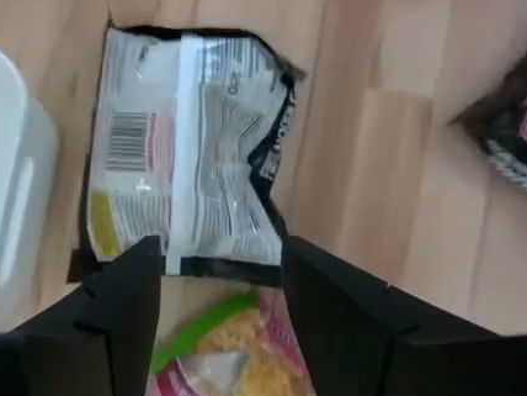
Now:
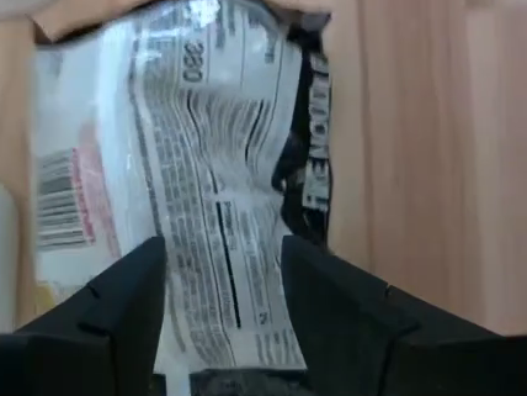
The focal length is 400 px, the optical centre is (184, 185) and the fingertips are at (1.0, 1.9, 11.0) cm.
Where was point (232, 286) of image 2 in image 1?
[228, 211]
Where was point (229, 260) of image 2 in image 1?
[226, 199]
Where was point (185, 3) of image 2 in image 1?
[233, 42]
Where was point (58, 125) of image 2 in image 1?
[141, 94]
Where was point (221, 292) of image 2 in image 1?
[220, 216]
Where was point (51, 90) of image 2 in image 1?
[135, 68]
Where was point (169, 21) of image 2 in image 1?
[223, 51]
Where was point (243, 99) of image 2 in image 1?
[251, 110]
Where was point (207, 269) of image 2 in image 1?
[216, 202]
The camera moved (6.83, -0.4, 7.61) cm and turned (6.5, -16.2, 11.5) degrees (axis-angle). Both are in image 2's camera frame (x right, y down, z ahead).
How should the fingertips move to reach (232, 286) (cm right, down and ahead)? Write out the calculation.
Same point in image 1: (228, 211)
Lens distortion: small
Corrected for the turn = (228, 211) rotated by (-6.5, 16.2, -11.5) degrees = (360, 239)
Disparity in x = 360 − 232 = 128 px
Pixels from centre = 360 − 184 = 176 px
Depth = (focal length × move right − pixels from centre × move ahead) / disparity = (400 × 6.83 − 176 × 7.61) / 128 = (2732 − 1339.36) / 128 = 1392.64 / 128 = 10.9 cm
Right of the camera = (x − centre x) × depth / focal length = (232 − 184) × 10.9 / 400 = 1.3 cm
Down from the camera = (y − centre y) × depth / focal length = (286 − 185) × 10.9 / 400 = 2.8 cm
Offset = (right, down, depth) − fingertips = (1.3, 2.8, 10.9) − (1.0, 1.9, 11.0) = (0.3, 0.9, -0.1) cm
Between the fingers? yes
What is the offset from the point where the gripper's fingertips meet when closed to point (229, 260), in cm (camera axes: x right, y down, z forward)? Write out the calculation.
Same point in image 1: (226, 199)
Lens distortion: small
Corrected for the turn = (226, 199) rotated by (-6.5, 16.2, -11.5) degrees = (355, 226)
Disparity in x = 355 − 229 = 126 px
Pixels from centre = 355 − 184 = 171 px
Depth = (focal length × move right − pixels from centre × move ahead) / disparity = (400 × 6.83 − 171 × 7.61) / 126 = (2732 − 1301.31) / 126 = 1430.69 / 126 = 11.4 cm
Right of the camera = (x − centre x) × depth / focal length = (229 − 184) × 11.4 / 400 = 1.3 cm
Down from the camera = (y − centre y) × depth / focal length = (260 − 185) × 11.4 / 400 = 2.1 cm
Offset = (right, down, depth) − fingertips = (1.3, 2.1, 11.4) − (1.0, 1.9, 11.0) = (0.3, 0.2, 0.4) cm
Between the fingers? yes
